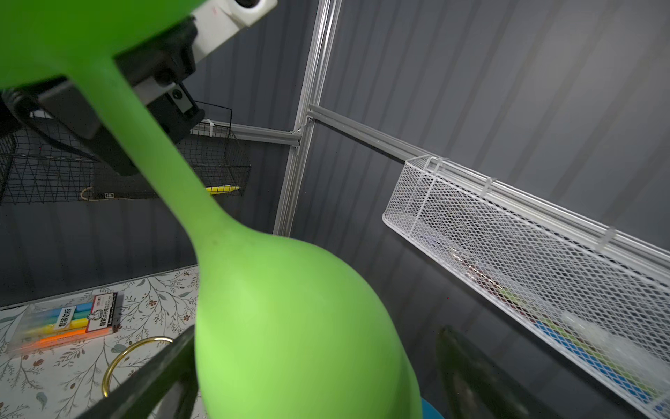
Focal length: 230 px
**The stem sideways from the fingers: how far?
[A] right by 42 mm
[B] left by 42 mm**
B

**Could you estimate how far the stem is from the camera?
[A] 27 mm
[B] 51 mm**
B

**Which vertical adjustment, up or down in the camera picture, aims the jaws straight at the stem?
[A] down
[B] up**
B

